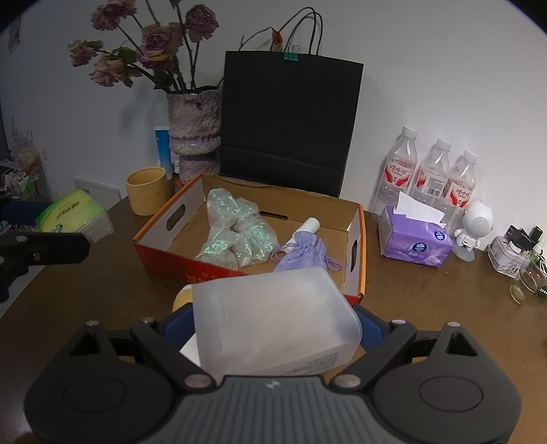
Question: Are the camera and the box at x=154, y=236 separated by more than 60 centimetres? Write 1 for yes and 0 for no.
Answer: 0

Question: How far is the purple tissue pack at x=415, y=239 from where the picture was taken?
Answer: 41.5 centimetres

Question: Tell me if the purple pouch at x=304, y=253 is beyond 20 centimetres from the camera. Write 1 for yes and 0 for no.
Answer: 1

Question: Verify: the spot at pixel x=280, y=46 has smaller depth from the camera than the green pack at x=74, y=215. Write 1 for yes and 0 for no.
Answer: 0

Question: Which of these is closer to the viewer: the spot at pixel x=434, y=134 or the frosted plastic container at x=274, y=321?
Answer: the frosted plastic container at x=274, y=321

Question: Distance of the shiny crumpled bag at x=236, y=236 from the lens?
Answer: 38.6 centimetres

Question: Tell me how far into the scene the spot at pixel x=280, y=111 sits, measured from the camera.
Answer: 41.0 centimetres

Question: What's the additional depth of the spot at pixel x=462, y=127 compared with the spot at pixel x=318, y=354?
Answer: 27.7 centimetres

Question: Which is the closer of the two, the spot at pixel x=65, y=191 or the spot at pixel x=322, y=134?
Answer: the spot at pixel x=322, y=134

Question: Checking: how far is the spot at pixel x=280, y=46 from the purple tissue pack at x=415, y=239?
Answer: 47.0 centimetres

